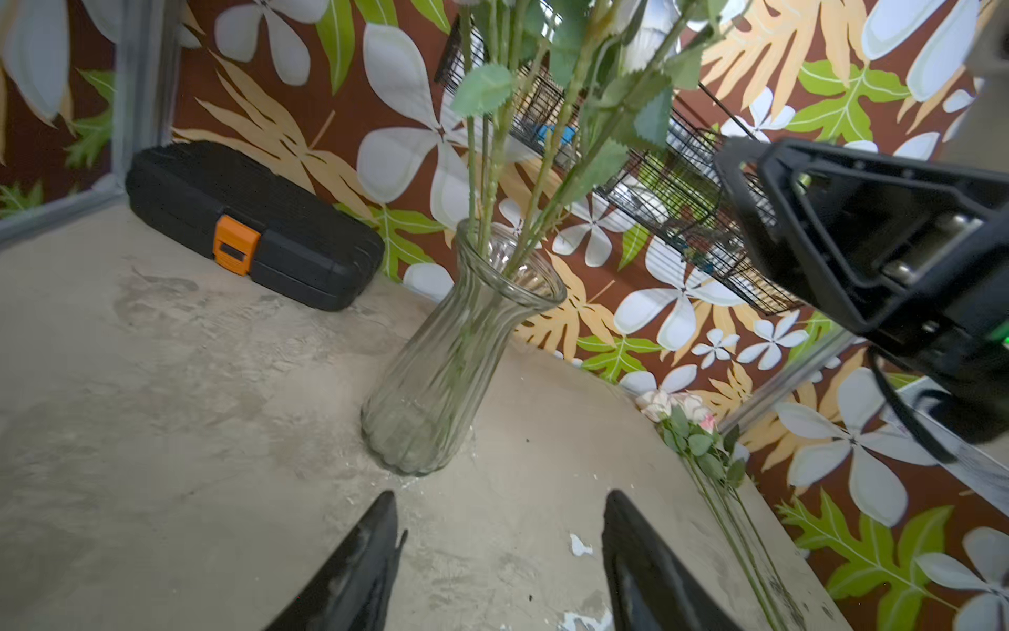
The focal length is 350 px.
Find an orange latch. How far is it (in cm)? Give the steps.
Location: (236, 240)
Endpoints: (214, 238), (254, 251)
Apparent span = sqrt((254 - 214)**2 + (251 - 238)**2) = 42 px
Physical span ~ 4.2 cm
Distance = focal length * physical span / apparent span = 350 * 4.2 / 42 = 35.0 cm
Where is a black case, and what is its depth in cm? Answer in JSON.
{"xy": [317, 259], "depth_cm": 39.0}
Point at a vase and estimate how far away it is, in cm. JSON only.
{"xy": [443, 369], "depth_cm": 28.1}
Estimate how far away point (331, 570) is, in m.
0.067
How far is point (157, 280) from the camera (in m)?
0.337
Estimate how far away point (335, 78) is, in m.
0.450
